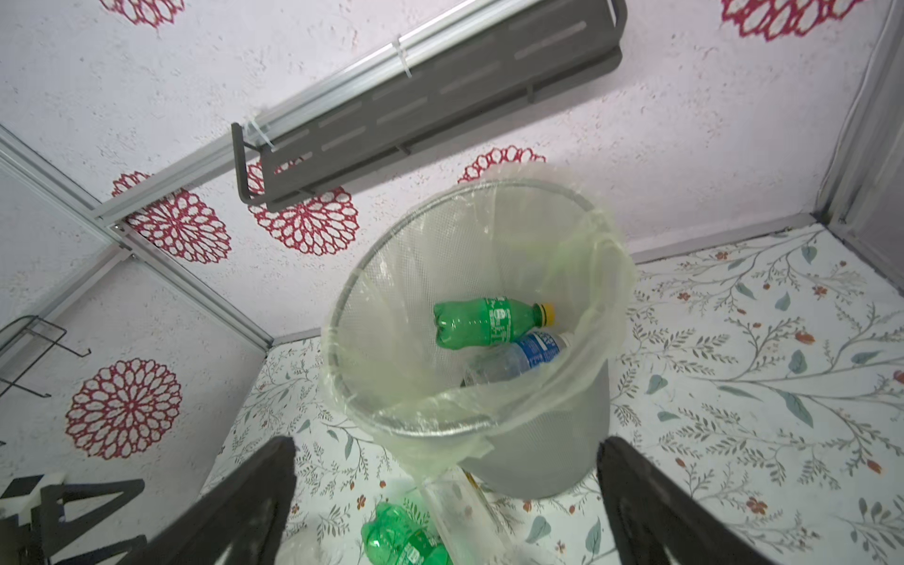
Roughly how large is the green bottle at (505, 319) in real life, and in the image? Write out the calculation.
Actual span ≈ 16.2 cm
Opposite edges: (437, 327), (554, 314)
Apparent span = √((554 − 437)² + (327 − 314)²) = 118 px
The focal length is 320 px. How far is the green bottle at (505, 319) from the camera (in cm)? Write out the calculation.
Distance from the camera = focal length × actual span / apparent span = 320 × 16.2 / 118 = 43.9 cm
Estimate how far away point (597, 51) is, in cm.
29.5
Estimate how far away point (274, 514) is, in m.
0.084
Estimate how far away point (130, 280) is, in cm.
65.1
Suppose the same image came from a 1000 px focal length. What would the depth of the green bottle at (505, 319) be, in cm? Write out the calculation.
Distance from the camera = focal length × actual span / apparent span = 1000 × 16.2 / 118 = 137.3 cm
